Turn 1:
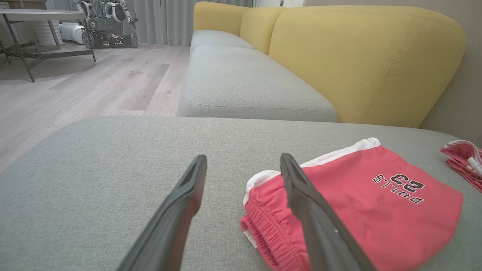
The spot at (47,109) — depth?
106.3 cm.
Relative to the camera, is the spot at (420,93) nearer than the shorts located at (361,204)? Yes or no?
No.
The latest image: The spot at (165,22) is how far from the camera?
314.6 cm.
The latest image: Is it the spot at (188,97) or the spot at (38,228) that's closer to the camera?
The spot at (38,228).
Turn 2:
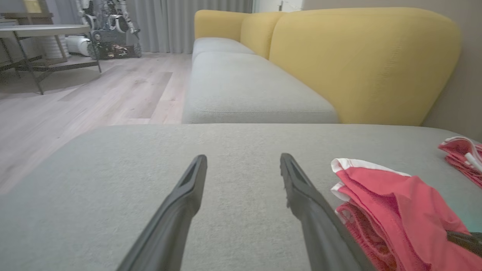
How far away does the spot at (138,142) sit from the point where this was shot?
35.3 cm.
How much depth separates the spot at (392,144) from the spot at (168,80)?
156.3 cm.
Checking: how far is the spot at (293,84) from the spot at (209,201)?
71.9 cm.
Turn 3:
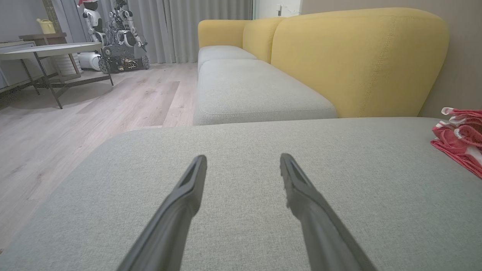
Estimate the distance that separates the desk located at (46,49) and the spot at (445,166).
240.5 cm.
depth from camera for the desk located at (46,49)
147.7 cm.
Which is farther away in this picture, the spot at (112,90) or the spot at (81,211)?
The spot at (112,90).
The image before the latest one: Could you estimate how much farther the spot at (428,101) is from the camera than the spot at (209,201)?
40.2 cm.
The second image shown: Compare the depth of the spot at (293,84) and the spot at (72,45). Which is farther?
The spot at (72,45).
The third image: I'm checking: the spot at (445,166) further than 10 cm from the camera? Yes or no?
Yes.
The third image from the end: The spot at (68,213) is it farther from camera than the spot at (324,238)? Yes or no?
Yes.
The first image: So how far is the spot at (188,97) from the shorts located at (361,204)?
54.4 cm.
